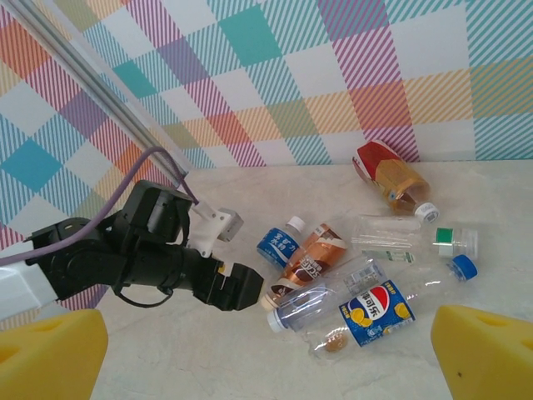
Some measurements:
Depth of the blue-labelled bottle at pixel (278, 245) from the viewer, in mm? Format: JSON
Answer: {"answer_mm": 545}
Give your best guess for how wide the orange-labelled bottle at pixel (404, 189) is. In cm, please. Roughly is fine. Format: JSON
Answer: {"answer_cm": 6}
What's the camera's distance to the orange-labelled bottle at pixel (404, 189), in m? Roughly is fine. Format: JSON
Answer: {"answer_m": 0.49}
